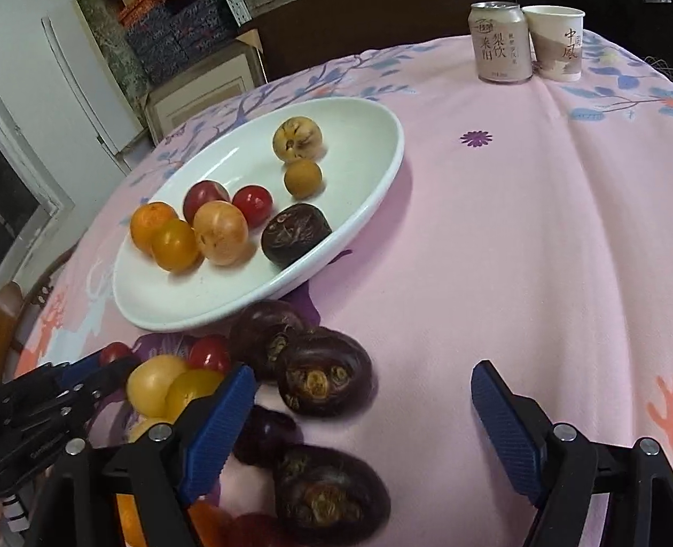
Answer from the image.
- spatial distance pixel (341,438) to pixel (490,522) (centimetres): 7.3
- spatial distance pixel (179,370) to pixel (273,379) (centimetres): 5.6
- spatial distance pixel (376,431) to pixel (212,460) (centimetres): 7.4
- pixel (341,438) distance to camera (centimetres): 13.1
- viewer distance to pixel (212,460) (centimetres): 7.7
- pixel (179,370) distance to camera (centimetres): 15.5
